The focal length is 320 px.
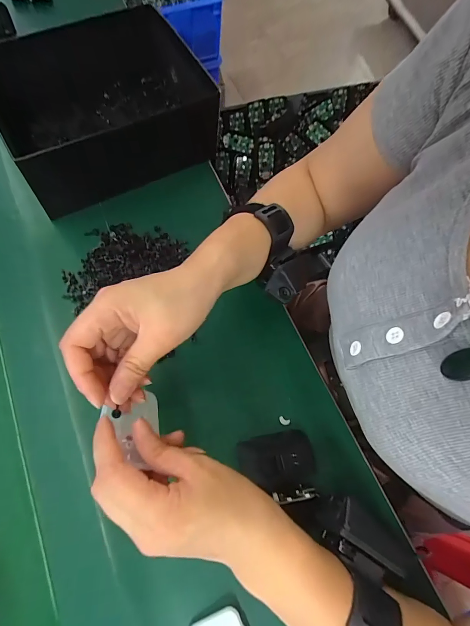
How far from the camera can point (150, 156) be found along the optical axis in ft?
1.359

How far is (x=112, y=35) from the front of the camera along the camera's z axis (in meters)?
0.409

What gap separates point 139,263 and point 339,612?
340 mm

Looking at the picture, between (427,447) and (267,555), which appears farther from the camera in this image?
(427,447)

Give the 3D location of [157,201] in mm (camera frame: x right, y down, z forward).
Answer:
(-105, -145, 433)

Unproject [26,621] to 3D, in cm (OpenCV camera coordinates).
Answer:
(-17.1, 25.3, 23.6)

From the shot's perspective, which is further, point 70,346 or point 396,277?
point 396,277

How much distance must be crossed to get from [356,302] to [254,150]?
0.541m

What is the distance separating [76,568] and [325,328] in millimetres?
349

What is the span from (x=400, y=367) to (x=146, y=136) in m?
0.356

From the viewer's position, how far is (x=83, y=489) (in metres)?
0.302

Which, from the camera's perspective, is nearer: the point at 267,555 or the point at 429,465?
the point at 267,555

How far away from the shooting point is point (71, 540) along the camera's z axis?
10.79 inches

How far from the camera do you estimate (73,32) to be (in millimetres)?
392

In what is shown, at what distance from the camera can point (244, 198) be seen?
0.710m

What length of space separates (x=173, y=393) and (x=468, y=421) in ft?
0.745

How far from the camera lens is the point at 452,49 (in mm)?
210

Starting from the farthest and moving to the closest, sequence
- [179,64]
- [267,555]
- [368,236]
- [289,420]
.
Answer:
[179,64] > [289,420] > [368,236] > [267,555]

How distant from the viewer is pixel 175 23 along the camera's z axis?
2.474 feet

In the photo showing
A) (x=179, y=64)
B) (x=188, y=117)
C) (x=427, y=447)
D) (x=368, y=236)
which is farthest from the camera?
(x=179, y=64)

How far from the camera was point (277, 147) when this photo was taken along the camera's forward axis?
0.682 m

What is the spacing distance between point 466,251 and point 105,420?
0.244m

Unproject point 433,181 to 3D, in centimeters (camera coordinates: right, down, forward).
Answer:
(12.3, -8.1, 21.9)
